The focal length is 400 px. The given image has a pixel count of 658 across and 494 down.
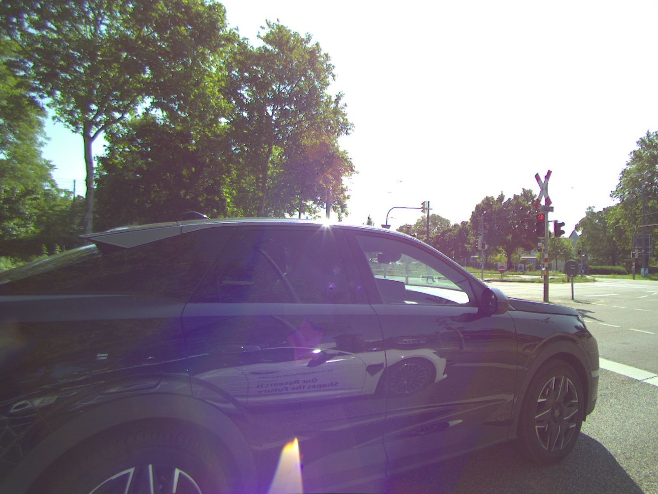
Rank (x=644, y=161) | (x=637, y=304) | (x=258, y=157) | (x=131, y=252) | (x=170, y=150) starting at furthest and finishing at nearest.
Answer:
(x=644, y=161), (x=170, y=150), (x=258, y=157), (x=637, y=304), (x=131, y=252)

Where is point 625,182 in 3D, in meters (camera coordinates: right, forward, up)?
(38.46, 51.71, 8.08)

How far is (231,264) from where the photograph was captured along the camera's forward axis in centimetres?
202

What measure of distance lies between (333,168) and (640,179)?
48.6 metres

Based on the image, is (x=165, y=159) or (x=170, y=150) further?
(x=170, y=150)

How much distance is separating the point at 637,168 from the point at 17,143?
6229 centimetres

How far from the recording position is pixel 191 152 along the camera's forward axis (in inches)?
1043

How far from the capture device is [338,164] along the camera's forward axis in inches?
850

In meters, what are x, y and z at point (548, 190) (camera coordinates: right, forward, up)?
(7.71, 14.04, 1.90)

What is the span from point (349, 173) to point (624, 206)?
46.8m

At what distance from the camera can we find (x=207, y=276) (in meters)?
1.87

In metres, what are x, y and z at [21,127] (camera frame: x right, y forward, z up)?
(-14.60, 19.62, 5.41)

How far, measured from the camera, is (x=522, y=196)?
64.2 metres

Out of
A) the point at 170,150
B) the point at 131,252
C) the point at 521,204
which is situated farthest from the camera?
the point at 521,204

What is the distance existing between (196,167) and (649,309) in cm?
2419

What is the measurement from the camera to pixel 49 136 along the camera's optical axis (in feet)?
68.4

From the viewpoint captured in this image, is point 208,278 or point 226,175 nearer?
point 208,278

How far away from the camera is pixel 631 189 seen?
52.0 metres

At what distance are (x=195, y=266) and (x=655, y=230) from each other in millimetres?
70030

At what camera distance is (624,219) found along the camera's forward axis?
5166cm

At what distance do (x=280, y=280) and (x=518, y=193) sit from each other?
69584 mm

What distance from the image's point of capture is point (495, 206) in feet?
201

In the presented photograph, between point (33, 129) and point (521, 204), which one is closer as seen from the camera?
point (33, 129)
